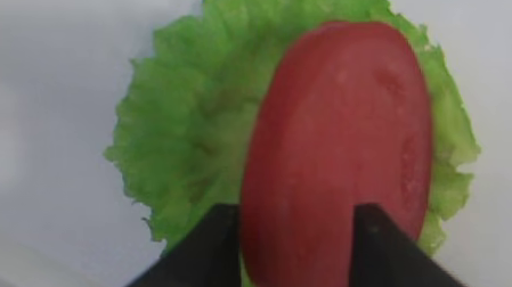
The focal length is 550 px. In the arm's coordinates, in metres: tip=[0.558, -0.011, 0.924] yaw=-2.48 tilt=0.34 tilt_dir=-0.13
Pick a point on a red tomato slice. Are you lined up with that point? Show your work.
Red tomato slice: at (340, 171)
Spot straight below the gripper: (295, 245)
Gap right in the picture ≈ 0.010 m
Gap up in the picture ≈ 0.018 m
Picture right, in the arm's axes = (cos(yaw), sin(yaw)) = (cos(-2.48), sin(-2.48)) = (-0.789, -0.614)
Picture up, in the arm's axes = (-sin(yaw), cos(yaw)) = (0.614, -0.789)
Move = gap right · picture right + gap up · picture up = 0.010 · (-0.789, -0.614) + 0.018 · (0.614, -0.789) = (0.003, -0.020) m
Goal = tip + move = (0.558, -0.011) + (0.003, -0.020) = (0.561, -0.031) m
Length of the move = √(0.003² + (-0.020)²) = 0.02022 m
Lined up (within 0.02 m)? 0.02022 ≥ 0.02, so no
